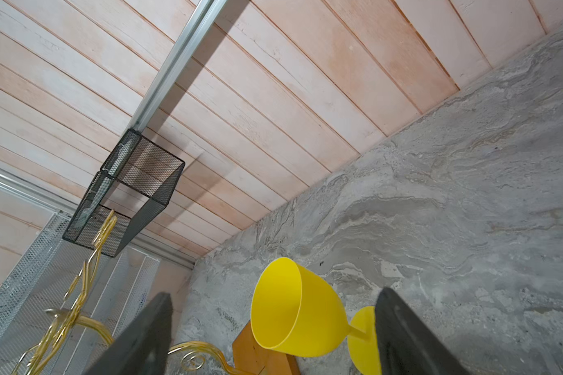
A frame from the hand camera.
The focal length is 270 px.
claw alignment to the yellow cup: Right: 0.028 meters; down: 0.167 meters
